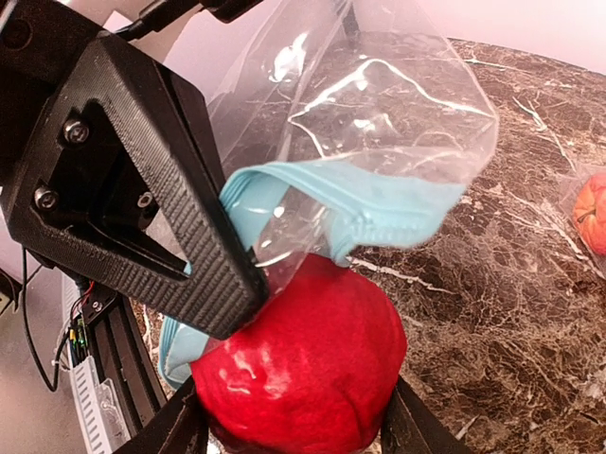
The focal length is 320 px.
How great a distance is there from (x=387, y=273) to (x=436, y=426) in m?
0.20

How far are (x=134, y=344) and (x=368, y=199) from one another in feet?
1.11

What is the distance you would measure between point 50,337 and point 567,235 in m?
0.65

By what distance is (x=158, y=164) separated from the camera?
2.51 inches

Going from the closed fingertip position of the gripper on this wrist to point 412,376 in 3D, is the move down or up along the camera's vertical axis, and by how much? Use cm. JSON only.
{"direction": "down", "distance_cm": 5.3}

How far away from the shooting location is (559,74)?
1.096 ft

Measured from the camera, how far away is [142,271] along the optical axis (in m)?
0.07

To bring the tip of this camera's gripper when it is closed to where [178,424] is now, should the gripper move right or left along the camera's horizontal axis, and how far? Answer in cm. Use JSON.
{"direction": "left", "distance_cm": 3.0}

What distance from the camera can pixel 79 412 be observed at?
27.4 centimetres

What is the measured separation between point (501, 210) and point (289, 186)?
0.26 metres

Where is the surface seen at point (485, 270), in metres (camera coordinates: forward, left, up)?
(0.227, -0.153, -0.035)

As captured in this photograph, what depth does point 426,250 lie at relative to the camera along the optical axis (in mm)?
262

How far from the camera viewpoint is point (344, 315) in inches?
3.07

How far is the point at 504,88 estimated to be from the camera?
1.172 ft

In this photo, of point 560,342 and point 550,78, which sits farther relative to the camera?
point 550,78

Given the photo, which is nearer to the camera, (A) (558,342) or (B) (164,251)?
(B) (164,251)

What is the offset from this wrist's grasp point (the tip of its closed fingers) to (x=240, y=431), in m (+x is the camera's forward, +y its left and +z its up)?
(-0.025, 0.014, 0.002)

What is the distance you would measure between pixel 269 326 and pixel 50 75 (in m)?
0.09

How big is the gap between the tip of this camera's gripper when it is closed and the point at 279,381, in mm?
31

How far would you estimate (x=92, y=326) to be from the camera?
1.172 ft

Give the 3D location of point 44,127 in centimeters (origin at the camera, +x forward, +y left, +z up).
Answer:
(6.5, 6.6, 2.7)

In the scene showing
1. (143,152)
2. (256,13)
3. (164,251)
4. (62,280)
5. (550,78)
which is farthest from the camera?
(256,13)

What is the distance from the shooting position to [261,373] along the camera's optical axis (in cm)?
6.9

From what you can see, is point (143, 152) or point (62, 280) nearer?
point (143, 152)

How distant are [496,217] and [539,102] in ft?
0.70

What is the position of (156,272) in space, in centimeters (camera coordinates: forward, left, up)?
(6.8, 3.1, -1.0)

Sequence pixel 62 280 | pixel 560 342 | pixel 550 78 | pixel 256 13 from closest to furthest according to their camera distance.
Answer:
pixel 560 342 < pixel 550 78 < pixel 62 280 < pixel 256 13
